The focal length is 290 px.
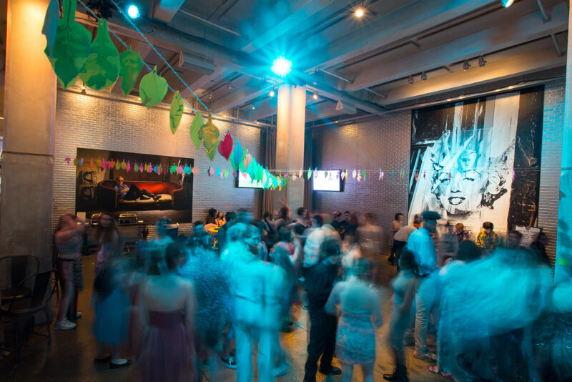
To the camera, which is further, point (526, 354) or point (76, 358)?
point (76, 358)

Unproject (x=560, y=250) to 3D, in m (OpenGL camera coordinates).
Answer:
(2.49, -0.54, -2.67)

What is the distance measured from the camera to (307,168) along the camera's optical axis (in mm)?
11461

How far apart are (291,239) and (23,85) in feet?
12.4

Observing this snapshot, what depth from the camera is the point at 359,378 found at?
2.91 m

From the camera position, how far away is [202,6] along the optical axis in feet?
17.0

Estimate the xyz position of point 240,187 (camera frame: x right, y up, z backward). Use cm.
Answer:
(-169, 12, -1094)

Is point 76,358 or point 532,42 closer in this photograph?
point 76,358

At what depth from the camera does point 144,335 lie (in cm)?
201

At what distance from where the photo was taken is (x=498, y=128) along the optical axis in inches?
277

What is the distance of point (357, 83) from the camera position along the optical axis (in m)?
7.51

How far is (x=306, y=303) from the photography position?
477 cm

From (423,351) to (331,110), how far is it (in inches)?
311

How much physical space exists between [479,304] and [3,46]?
30.5ft

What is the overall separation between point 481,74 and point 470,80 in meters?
0.23

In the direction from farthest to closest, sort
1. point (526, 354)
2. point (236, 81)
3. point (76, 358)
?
point (236, 81)
point (76, 358)
point (526, 354)

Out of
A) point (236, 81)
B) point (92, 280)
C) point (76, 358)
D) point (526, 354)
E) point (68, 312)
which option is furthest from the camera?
point (236, 81)

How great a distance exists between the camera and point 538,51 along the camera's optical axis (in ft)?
19.6

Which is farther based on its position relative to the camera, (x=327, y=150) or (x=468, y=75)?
(x=327, y=150)

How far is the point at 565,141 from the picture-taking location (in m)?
2.71

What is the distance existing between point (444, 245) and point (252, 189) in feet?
28.2

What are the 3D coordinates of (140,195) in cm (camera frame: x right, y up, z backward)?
(-429, -14, -869)

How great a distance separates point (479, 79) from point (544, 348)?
647 centimetres
